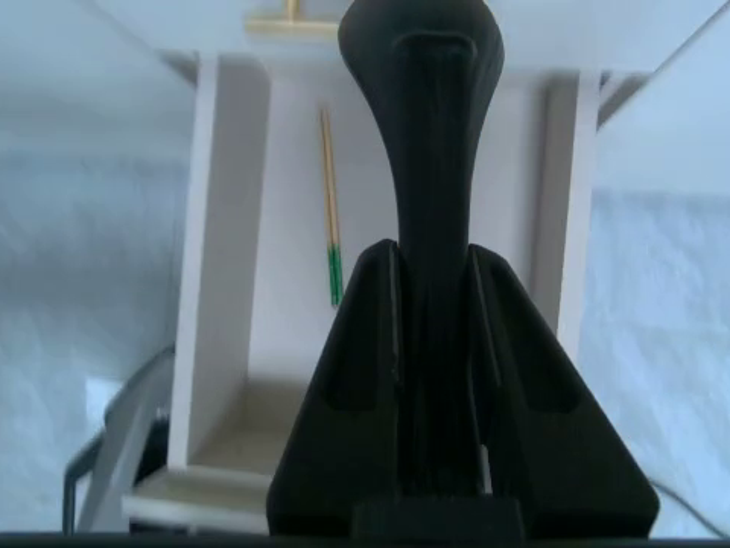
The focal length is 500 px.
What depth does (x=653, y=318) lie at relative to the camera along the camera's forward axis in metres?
0.870

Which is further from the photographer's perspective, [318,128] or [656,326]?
[656,326]

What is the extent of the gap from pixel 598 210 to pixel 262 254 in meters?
0.608

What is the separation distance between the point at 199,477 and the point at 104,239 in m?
0.696

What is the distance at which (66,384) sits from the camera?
106.0 centimetres

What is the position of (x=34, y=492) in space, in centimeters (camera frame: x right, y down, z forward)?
(-70.4, 46.6, 109.9)

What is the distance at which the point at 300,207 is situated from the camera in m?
0.593

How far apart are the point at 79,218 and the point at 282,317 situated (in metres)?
0.641

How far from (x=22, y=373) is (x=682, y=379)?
1.307 meters

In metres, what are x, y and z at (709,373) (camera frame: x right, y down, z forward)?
(0.626, 0.181, 0.862)

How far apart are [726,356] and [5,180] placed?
1.419 m

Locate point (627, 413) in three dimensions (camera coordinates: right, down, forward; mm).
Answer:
(487, 258, 892)

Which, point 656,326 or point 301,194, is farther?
point 656,326

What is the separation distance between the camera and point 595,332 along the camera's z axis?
0.887 meters

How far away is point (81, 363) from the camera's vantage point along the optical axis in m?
1.048

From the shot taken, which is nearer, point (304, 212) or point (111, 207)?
point (304, 212)

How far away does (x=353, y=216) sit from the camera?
1.933 ft

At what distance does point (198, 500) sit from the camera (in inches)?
17.01

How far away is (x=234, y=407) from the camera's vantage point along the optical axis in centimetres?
57.2

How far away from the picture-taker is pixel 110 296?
40.01 inches

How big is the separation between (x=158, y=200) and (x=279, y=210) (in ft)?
1.621
